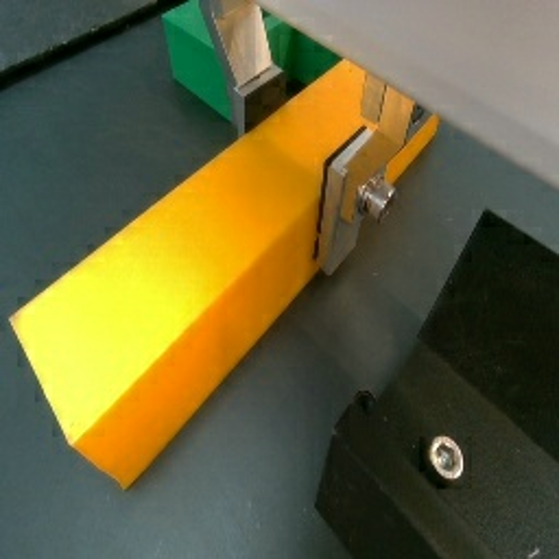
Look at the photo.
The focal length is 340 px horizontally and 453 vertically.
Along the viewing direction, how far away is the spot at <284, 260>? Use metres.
approx. 0.118 m
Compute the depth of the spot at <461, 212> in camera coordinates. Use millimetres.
approx. 164 mm
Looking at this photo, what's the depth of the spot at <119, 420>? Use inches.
approx. 3.4 in
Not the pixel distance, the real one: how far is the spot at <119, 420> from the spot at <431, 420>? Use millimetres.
approx. 94 mm
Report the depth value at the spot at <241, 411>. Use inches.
approx. 4.7 in
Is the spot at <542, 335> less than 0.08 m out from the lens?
no
